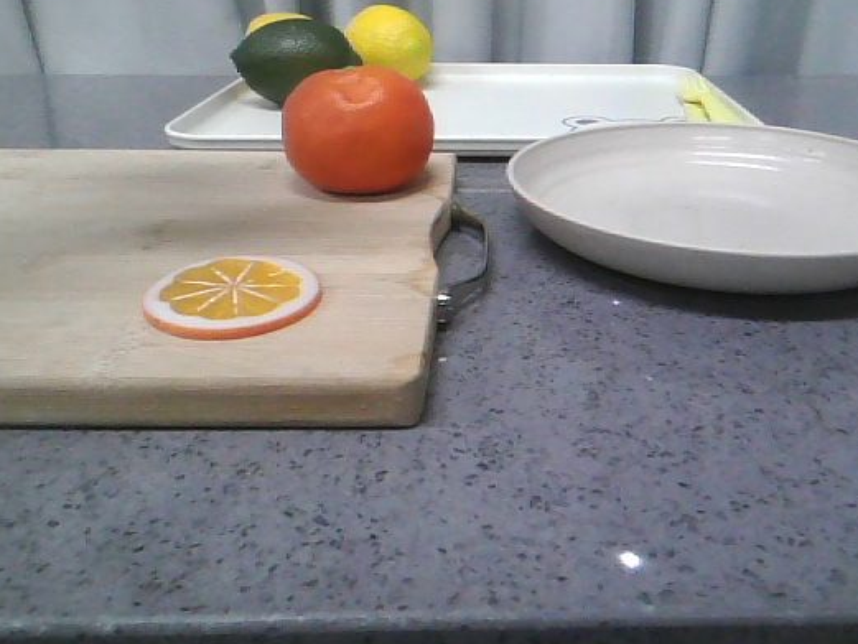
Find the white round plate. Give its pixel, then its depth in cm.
(850, 208), 39.6 cm
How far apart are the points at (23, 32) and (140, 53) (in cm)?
10.1
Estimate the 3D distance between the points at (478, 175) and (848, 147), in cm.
20.6
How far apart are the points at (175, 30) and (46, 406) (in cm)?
59.6
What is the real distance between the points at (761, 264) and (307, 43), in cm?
40.5
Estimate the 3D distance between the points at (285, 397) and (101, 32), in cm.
66.4
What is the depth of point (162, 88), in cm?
75.9
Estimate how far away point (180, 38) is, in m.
0.742
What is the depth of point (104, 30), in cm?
75.5
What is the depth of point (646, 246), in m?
0.294
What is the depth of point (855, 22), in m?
0.783
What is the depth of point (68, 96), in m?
0.768
